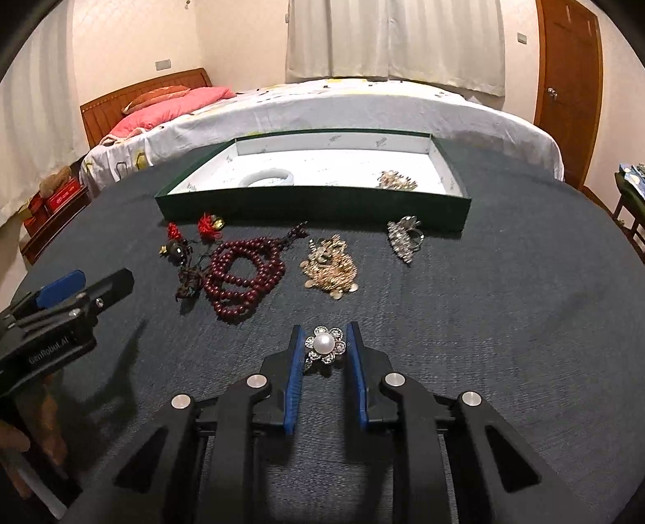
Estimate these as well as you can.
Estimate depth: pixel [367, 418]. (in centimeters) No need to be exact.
6
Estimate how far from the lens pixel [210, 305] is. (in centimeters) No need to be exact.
16
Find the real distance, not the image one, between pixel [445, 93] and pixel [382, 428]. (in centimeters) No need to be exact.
167
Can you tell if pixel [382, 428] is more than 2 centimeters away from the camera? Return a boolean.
true
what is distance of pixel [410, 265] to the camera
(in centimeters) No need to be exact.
17
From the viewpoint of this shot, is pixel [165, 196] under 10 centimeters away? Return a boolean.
false
